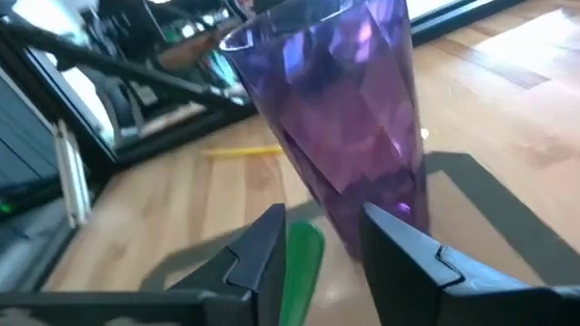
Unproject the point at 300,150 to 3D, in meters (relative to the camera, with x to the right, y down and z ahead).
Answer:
(0.005, -0.006, 0.165)

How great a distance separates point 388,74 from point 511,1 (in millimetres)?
451

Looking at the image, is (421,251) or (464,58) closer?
(421,251)

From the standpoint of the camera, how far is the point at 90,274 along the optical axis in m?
0.34

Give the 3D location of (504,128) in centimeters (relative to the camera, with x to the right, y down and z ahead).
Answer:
(17.7, -2.9, 27.2)

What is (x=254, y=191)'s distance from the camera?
344 mm

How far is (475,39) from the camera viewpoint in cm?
42.1

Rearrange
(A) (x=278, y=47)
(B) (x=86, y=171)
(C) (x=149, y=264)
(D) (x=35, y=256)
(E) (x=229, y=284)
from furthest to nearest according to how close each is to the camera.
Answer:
(B) (x=86, y=171)
(D) (x=35, y=256)
(C) (x=149, y=264)
(A) (x=278, y=47)
(E) (x=229, y=284)

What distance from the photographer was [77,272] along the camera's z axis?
1.146 feet

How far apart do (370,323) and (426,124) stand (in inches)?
7.95

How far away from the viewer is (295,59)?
13.2 cm

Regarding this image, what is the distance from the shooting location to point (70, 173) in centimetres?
45.7

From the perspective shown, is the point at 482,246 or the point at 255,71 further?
the point at 482,246

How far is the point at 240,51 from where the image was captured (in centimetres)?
14.0

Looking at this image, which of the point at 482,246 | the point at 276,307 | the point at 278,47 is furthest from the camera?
the point at 482,246

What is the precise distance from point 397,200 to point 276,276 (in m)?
0.12

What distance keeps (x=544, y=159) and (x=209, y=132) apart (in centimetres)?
41.6

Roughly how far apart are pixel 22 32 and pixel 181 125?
0.735 feet

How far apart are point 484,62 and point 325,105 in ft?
1.02

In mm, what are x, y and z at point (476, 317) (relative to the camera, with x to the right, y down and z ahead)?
(28, 23, 50)

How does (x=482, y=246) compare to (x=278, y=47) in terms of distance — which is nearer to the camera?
(x=278, y=47)

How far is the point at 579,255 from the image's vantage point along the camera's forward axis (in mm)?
172

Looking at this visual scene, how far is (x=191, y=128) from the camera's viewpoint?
1.705ft
